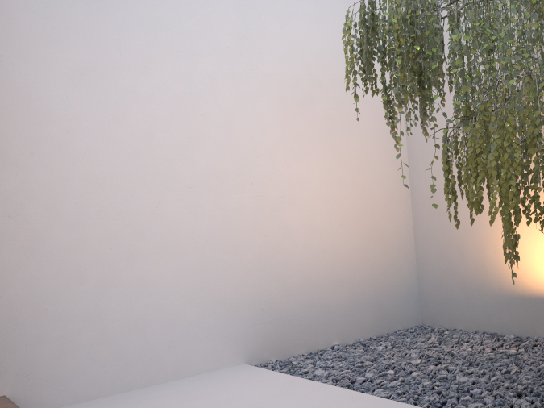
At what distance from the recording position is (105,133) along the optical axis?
15.2 feet

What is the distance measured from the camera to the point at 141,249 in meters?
4.67

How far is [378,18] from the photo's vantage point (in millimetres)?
3158

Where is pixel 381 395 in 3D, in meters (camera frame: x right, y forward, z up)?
(0.55, 3.49, -0.99)

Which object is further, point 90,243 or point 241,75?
point 241,75

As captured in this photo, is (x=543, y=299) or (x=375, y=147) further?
(x=375, y=147)

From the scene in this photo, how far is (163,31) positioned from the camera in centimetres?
481

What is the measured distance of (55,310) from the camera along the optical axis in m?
4.46

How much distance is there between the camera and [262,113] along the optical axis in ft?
16.6

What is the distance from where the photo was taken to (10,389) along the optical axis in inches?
171

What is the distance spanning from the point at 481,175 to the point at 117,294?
275cm

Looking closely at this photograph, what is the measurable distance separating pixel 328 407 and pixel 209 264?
5.53 feet

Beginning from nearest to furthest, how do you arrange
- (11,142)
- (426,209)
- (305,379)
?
(305,379) → (11,142) → (426,209)

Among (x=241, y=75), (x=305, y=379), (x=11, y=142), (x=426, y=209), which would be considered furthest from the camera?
(x=426, y=209)

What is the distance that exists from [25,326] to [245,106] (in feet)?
6.04

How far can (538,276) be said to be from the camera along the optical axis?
14.0 feet

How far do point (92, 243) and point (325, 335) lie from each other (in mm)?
1666

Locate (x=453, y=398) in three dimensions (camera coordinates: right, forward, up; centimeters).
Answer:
(86, 321, -95)

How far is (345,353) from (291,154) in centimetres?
148

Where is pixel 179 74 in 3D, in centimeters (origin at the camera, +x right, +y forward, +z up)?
(-57, 483, 83)

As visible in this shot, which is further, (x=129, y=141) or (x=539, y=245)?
(x=129, y=141)

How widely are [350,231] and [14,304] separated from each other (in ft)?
6.96

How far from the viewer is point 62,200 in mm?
4513
